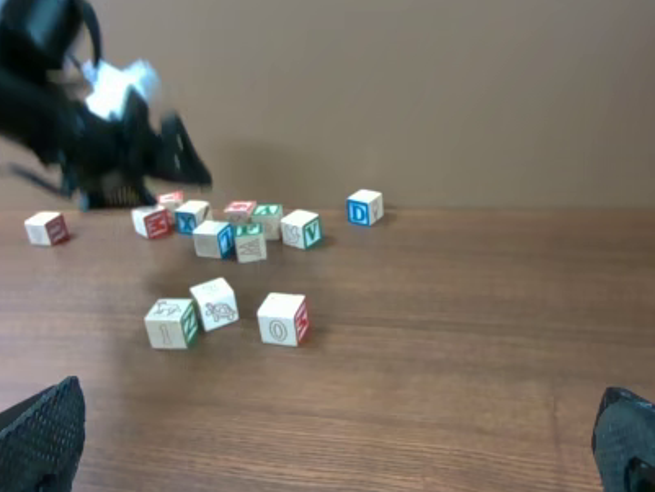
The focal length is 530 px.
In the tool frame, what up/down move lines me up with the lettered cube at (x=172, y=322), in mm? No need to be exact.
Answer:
174 down
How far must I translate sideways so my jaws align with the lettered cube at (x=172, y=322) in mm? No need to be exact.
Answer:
132 to the left
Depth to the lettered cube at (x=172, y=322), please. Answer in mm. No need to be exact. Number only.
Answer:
411
